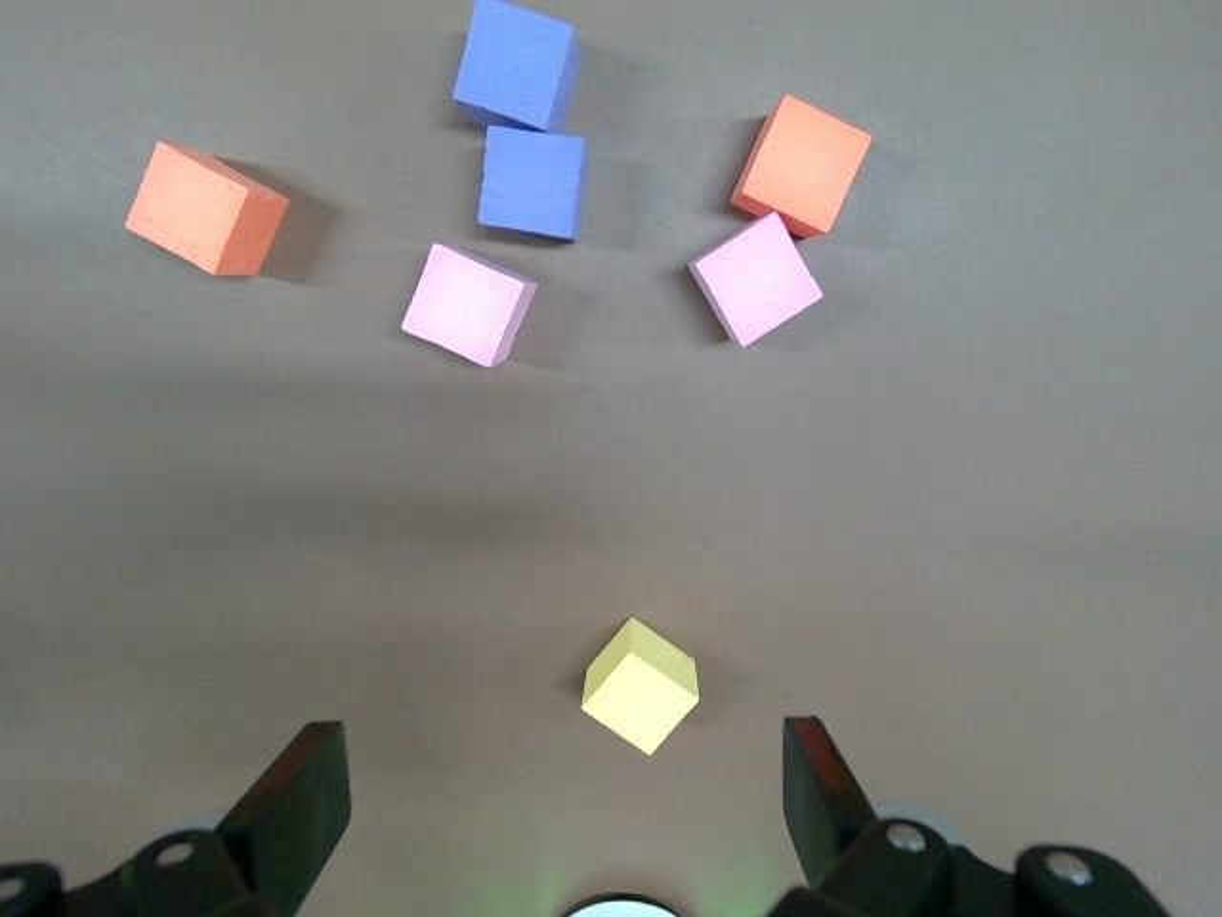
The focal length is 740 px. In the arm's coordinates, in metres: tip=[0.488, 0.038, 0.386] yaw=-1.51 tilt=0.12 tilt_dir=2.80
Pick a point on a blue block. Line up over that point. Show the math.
Blue block: pixel (531, 190)
Going straight down, the gripper lands at: (621, 421)
Offset right in the picture ≈ -0.052 m
Offset up in the picture ≈ 0.155 m
Picture right, in the arm's axes = (cos(yaw), sin(yaw)) = (cos(-1.51), sin(-1.51)) = (0.061, -0.998)
Picture up, in the arm's axes = (-sin(yaw), cos(yaw)) = (0.998, 0.061)
Move = offset right * picture right + offset up * picture up = -0.052 * (0.061, -0.998) + 0.155 * (0.998, 0.061) = (0.152, 0.061) m
Target = tip + move = (0.488, 0.038) + (0.152, 0.061) = (0.640, 0.099) m
Length of the move = sqrt(0.152^2 + 0.061^2) = 0.164 m
Lined up already (within 0.02 m)? 0.164 >= 0.02, so no
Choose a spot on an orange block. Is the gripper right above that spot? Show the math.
Orange block: pixel (210, 214)
Going straight down, the gripper lands at: (621, 421)
Offset right in the picture ≈ -0.257 m
Offset up in the picture ≈ 0.145 m
Picture right, in the arm's axes = (cos(yaw), sin(yaw)) = (cos(-1.51), sin(-1.51)) = (0.061, -0.998)
Picture up, in the arm's axes = (-sin(yaw), cos(yaw)) = (0.998, 0.061)
Move = offset right * picture right + offset up * picture up = -0.257 * (0.061, -0.998) + 0.145 * (0.998, 0.061) = (0.129, 0.265) m
Target = tip + move = (0.488, 0.038) + (0.129, 0.265) = (0.617, 0.303) m
Length of the move = sqrt(0.129^2 + 0.265^2) = 0.295 m
Lined up (within 0.02 m)? 0.295 >= 0.02, so no
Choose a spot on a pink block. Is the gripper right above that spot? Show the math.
Pink block: pixel (757, 285)
Going straight down, the gripper lands at: (621, 421)
Offset right in the picture ≈ 0.087 m
Offset up in the picture ≈ 0.096 m
Picture right, in the arm's axes = (cos(yaw), sin(yaw)) = (cos(-1.51), sin(-1.51)) = (0.061, -0.998)
Picture up, in the arm's axes = (-sin(yaw), cos(yaw)) = (0.998, 0.061)
Move = offset right * picture right + offset up * picture up = 0.087 * (0.061, -0.998) + 0.096 * (0.998, 0.061) = (0.101, -0.081) m
Target = tip + move = (0.488, 0.038) + (0.101, -0.081) = (0.589, -0.043) m
Length of the move = sqrt(0.101^2 + (-0.081)^2) = 0.129 m
Lined up (within 0.02 m)? 0.129 >= 0.02, so no
